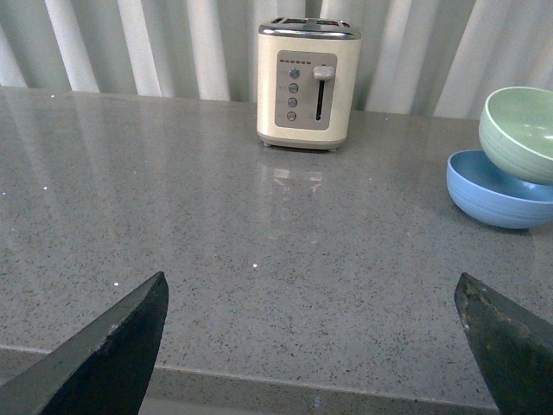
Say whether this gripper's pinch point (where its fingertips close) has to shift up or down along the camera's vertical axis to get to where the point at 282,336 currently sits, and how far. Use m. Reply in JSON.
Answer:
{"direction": "down", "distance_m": 0.074}

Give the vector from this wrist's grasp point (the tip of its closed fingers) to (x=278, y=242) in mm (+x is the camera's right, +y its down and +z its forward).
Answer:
(-6, 10, 266)

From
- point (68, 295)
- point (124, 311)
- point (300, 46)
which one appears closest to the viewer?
point (124, 311)

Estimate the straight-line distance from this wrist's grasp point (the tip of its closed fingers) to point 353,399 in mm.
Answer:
171

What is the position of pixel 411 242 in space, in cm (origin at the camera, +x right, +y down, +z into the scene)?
(14.7, 3.2, 37.4)

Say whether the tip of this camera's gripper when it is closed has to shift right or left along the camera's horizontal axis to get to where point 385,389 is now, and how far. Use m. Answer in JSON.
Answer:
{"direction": "right", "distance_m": 0.065}

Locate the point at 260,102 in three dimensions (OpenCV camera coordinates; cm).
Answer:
(-2.5, -17.4, 54.4)

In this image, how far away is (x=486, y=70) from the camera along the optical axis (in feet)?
2.412

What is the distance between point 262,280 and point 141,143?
0.406 metres

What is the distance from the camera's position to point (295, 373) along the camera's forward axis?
23.8 cm

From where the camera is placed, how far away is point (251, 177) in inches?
19.60

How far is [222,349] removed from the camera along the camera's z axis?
0.253 m

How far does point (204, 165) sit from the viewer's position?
1.742 feet

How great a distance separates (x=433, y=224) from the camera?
0.407 metres

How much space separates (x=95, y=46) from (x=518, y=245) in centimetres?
91.6

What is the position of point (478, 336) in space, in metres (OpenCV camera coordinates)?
(0.053, 0.033, 0.090)

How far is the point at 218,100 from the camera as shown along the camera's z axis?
2.772 feet

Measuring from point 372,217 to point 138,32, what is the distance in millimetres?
669

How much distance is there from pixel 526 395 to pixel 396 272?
0.263 m

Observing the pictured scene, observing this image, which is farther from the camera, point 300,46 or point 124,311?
point 300,46

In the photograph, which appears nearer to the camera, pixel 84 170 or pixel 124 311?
pixel 124 311

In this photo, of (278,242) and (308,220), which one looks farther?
(308,220)

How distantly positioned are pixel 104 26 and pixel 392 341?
0.872 m

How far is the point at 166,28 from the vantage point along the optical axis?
2.506ft

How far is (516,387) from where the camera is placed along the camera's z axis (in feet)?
0.258

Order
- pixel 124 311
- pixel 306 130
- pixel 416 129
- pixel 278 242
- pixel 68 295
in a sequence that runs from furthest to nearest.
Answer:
pixel 416 129 → pixel 306 130 → pixel 278 242 → pixel 68 295 → pixel 124 311

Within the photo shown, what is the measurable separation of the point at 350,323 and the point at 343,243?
0.361 ft
